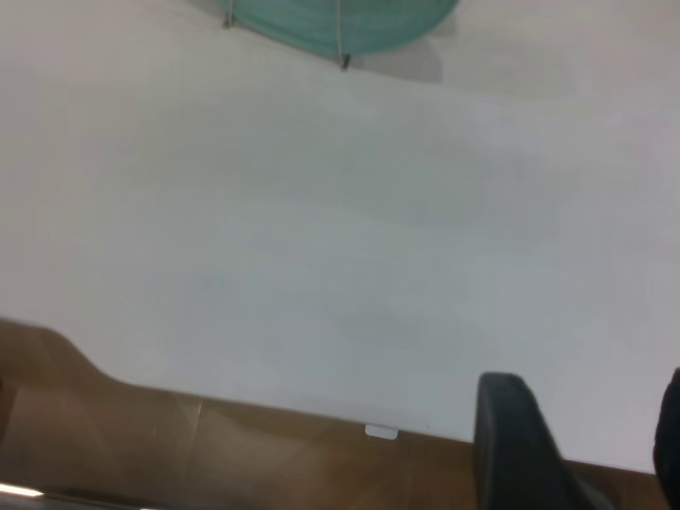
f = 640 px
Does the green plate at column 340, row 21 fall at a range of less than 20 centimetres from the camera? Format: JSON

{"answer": false}

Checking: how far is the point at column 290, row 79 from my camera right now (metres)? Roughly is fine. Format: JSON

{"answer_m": 0.44}

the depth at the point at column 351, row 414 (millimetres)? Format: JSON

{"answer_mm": 387}

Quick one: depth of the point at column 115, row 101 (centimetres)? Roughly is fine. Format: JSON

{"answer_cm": 42}

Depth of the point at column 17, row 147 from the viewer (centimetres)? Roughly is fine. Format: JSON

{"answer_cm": 41}

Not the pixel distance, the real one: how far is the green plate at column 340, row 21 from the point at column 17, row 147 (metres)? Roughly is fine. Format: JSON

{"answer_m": 0.22}

